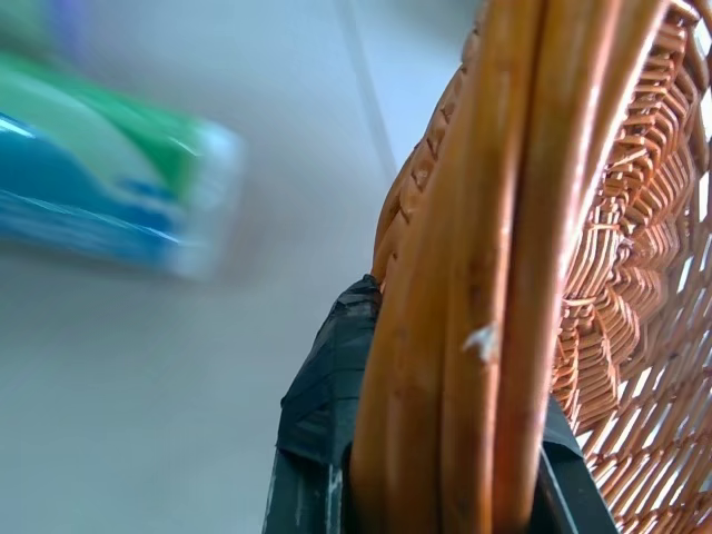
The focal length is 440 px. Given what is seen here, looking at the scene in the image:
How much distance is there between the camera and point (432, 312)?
0.056 meters

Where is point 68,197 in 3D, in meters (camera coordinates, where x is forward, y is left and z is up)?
(0.143, 0.093, 0.023)

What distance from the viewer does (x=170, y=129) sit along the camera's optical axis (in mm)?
153

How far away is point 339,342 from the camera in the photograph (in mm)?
74

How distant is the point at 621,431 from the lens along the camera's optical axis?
0.191 m

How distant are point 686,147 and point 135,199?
0.709ft

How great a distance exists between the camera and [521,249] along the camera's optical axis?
53 mm

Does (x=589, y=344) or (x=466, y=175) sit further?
(x=589, y=344)

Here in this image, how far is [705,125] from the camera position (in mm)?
175

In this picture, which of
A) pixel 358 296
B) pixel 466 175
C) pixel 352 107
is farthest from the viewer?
pixel 352 107

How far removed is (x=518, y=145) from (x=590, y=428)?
0.583 feet

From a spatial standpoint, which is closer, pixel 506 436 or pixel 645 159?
pixel 506 436

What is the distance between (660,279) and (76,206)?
23.8cm

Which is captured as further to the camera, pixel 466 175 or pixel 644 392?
pixel 644 392

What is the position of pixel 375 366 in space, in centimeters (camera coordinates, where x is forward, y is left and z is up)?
(6.1, -0.3, -1.4)

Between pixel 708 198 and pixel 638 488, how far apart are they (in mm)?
133

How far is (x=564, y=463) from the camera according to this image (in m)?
0.064

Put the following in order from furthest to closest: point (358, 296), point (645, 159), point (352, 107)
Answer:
1. point (352, 107)
2. point (645, 159)
3. point (358, 296)

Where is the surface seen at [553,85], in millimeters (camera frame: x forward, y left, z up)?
(50, -24, 21)

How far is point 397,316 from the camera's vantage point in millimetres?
59

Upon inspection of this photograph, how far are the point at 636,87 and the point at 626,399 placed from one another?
130 millimetres

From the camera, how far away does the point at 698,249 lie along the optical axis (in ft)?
0.639

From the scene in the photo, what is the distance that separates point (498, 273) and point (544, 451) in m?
0.032
